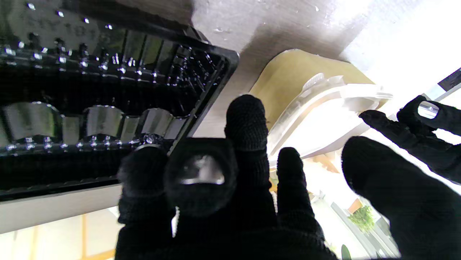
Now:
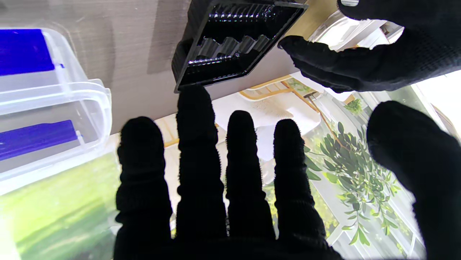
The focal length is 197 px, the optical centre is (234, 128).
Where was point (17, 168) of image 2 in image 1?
out of view
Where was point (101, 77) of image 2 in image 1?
out of view
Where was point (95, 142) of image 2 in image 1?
out of view
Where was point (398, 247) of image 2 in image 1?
out of view
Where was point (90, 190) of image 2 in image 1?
out of view
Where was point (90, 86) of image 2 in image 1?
out of view
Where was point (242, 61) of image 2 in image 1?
hidden
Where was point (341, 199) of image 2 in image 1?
out of view
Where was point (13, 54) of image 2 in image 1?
out of view
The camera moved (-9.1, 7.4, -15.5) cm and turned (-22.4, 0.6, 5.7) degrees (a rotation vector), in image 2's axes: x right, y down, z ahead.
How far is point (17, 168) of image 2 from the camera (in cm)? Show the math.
Match in image 1: out of view, so can't triangulate
Depth by eye ≈ 19.5 cm
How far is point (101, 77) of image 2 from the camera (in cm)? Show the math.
Match in image 1: out of view, so can't triangulate
Depth by eye ≈ 22.4 cm
